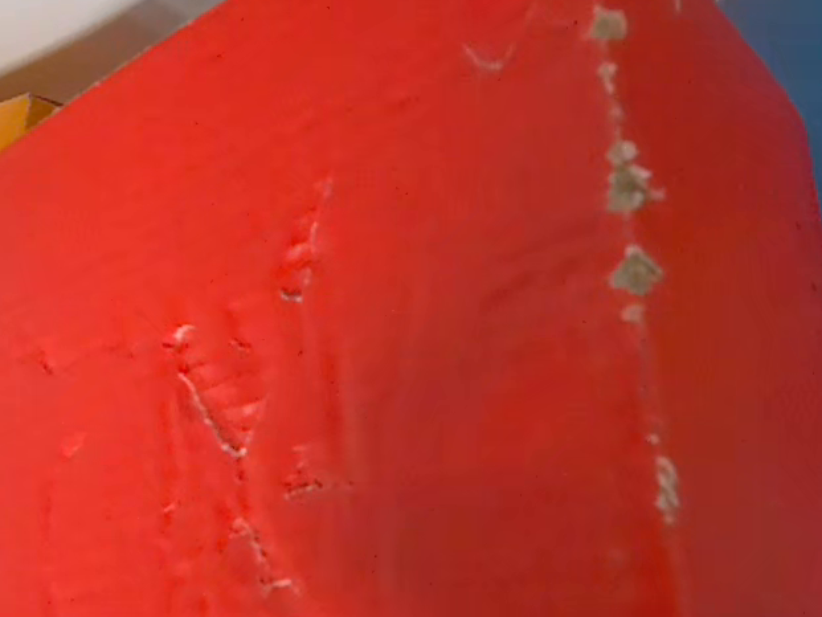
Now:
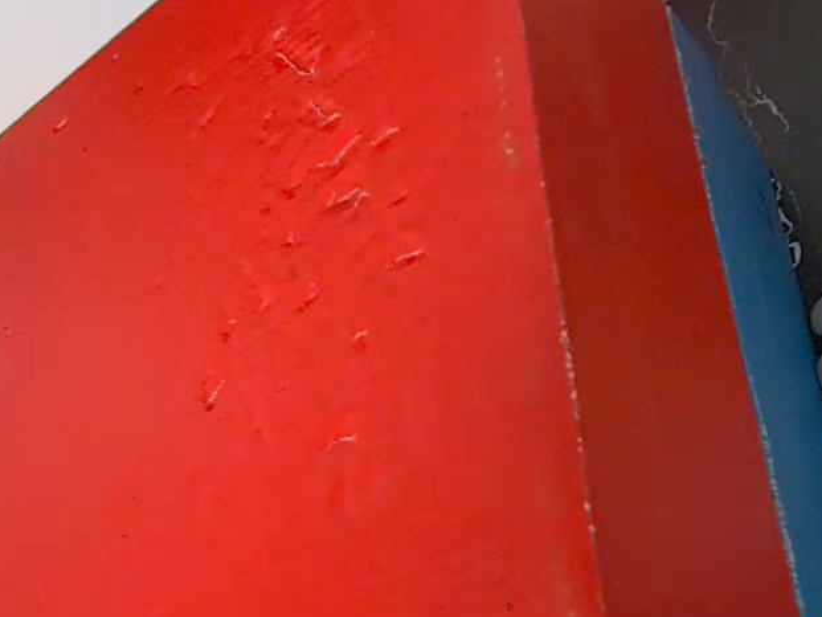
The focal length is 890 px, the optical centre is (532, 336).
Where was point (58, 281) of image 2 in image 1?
out of view
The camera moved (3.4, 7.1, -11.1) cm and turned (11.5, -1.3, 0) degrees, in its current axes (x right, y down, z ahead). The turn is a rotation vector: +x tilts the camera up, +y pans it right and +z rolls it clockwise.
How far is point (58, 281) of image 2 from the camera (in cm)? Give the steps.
Same point in image 1: out of view, so can't triangulate
Estimated depth: about 29.7 cm
